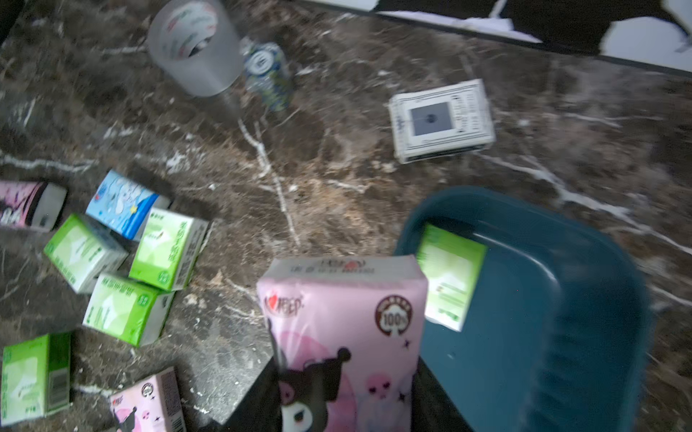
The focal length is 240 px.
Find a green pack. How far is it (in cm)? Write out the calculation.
Pixel: (449, 276)
Opposite edges: (429, 320), (457, 235)
Size in the image = √((457 - 429)² + (320 - 235)²) = 89 px
True size ≈ 7.1 cm
Distance from the camera = focal length × true size / size in the image = 240 × 7.1 / 89 = 19.1 cm
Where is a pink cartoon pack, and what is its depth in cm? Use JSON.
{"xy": [342, 336], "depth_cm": 7.1}
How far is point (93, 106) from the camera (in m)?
0.341
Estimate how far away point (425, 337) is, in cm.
22.7
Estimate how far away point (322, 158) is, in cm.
28.0
